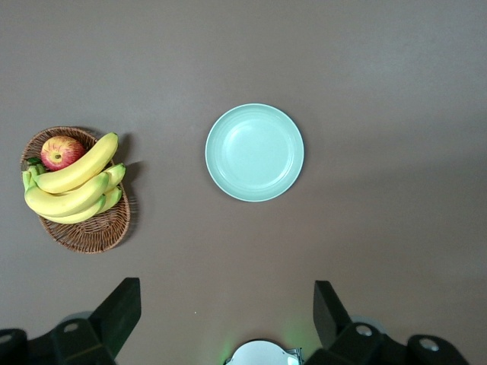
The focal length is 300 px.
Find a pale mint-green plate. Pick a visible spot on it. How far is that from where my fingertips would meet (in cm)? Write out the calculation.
Where the fingertips would meet: pixel (227, 297), depth ≈ 16.4 cm
Pale mint-green plate: pixel (254, 152), depth ≈ 61.7 cm
Forward = object depth − fingertip depth = 61.7 − 16.4 = 45.3 cm
Right of the fingertips ≈ 2.8 cm
Down from the fingertips ≈ -13.2 cm
Straight-line distance = √(forward² + right² + down²) = √(45.3² + 2.8² + (-13.2)²) = 47.3 cm
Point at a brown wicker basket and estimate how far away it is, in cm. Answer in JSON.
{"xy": [97, 235], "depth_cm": 66.3}
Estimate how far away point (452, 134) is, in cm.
60.0
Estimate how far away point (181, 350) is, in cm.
73.6
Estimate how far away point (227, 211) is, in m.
0.65
